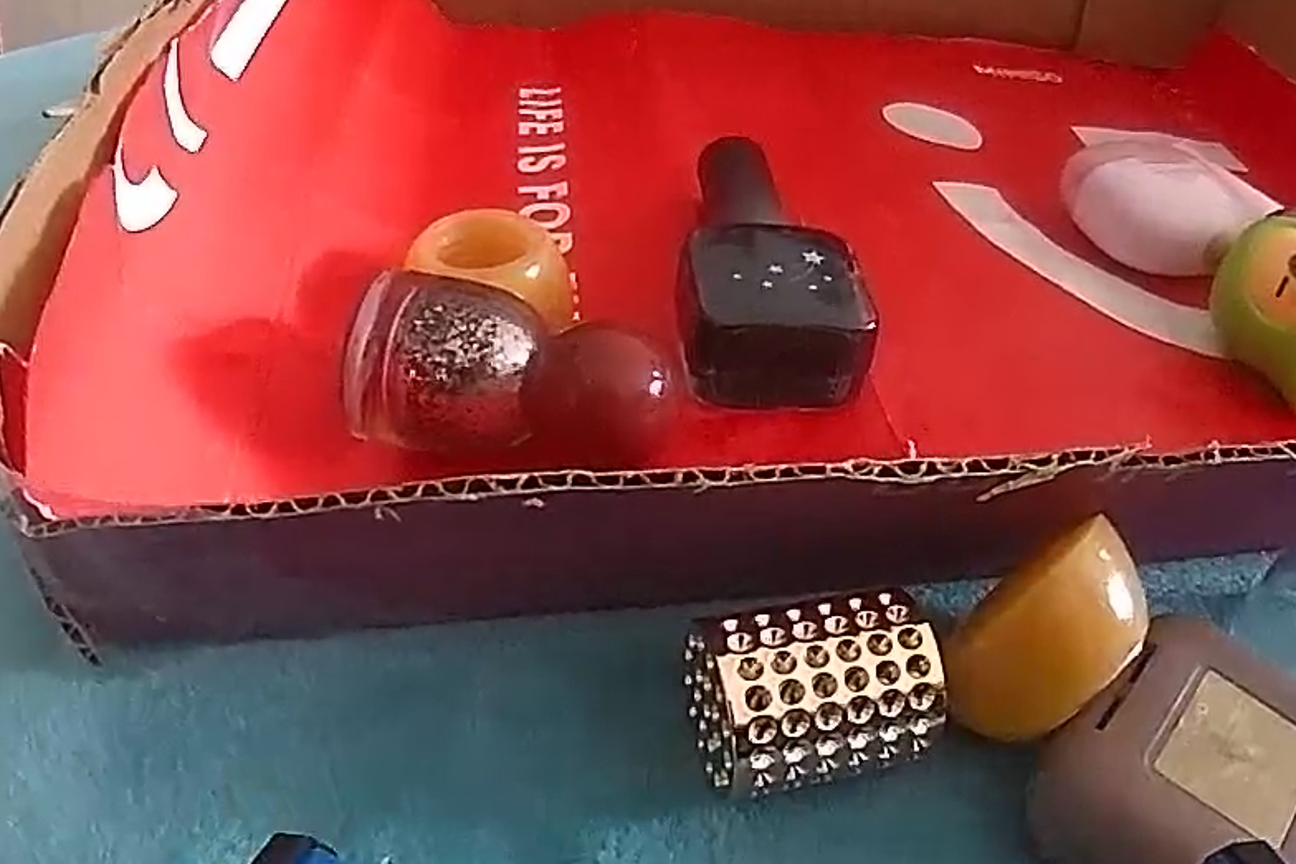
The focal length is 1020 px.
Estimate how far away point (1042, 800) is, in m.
0.133
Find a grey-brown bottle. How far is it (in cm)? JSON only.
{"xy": [1202, 778], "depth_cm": 12.9}
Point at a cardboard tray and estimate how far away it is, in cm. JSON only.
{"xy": [607, 539], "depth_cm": 13.2}
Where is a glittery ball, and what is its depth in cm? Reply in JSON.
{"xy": [442, 360], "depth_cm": 15.7}
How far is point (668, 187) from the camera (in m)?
0.242
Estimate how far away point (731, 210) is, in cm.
20.3
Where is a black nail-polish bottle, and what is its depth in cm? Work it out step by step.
Location: (772, 298)
Edges: (678, 274), (862, 274)
Span in the image = 862 - 678 = 184 px
True span ≈ 3.5 cm
Distance from the camera = focal length · true span / span in the image = 1020 · 3.5 / 184 = 19.4 cm
